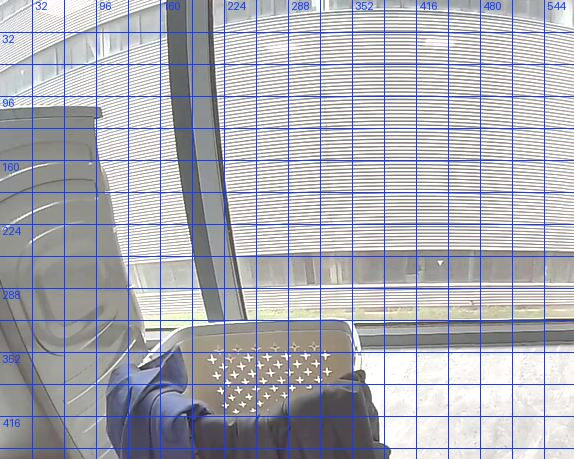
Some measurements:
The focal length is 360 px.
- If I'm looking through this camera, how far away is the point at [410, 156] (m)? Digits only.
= 1.151
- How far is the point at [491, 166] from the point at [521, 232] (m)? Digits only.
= 0.259
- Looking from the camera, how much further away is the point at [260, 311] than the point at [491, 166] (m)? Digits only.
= 0.298
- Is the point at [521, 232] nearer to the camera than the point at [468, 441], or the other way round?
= point at [468, 441]
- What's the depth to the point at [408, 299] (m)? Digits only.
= 1.251
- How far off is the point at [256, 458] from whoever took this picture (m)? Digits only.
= 0.451
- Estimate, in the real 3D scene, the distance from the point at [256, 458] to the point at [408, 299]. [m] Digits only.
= 0.941
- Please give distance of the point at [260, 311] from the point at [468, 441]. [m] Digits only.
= 0.895
